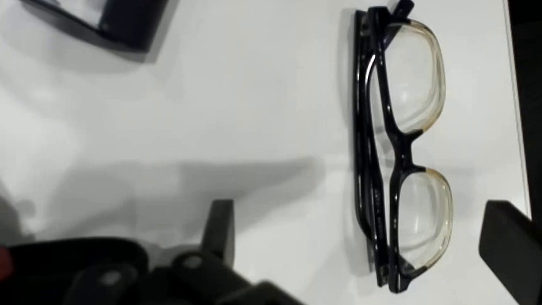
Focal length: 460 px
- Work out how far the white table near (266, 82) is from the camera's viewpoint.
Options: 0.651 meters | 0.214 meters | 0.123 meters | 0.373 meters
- 0.214 meters
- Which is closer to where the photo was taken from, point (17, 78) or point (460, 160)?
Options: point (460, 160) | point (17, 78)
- point (17, 78)
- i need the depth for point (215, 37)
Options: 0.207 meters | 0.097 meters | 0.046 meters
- 0.207 meters
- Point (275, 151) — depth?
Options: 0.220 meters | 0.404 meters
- 0.220 meters
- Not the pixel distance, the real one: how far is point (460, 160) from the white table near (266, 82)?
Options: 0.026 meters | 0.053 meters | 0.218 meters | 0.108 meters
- 0.108 meters
